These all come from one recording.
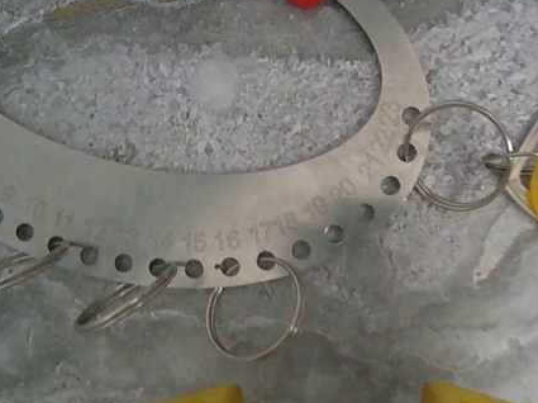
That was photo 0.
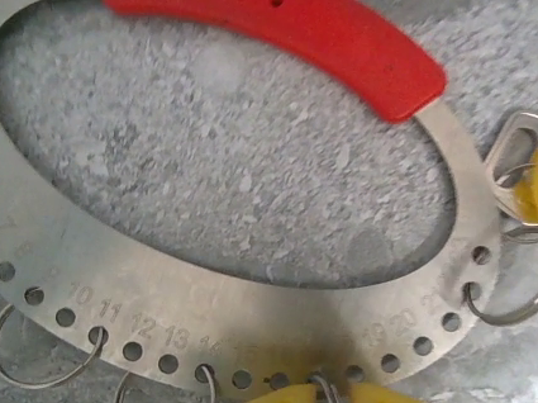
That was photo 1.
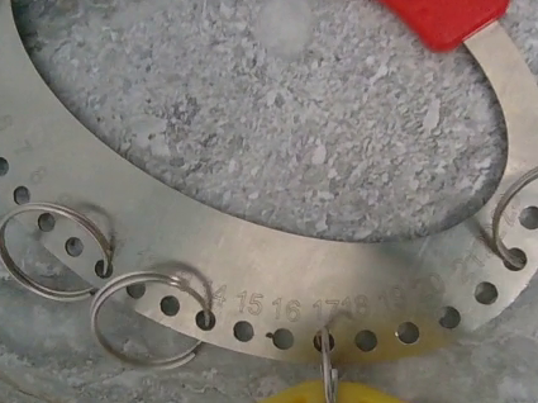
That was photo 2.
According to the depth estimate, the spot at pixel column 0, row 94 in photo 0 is 126 millimeters from the camera.
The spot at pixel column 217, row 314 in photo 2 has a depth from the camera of 103 millimeters.
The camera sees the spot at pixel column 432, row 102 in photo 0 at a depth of 110 millimeters.
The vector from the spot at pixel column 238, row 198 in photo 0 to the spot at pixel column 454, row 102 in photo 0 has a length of 53 millimeters.
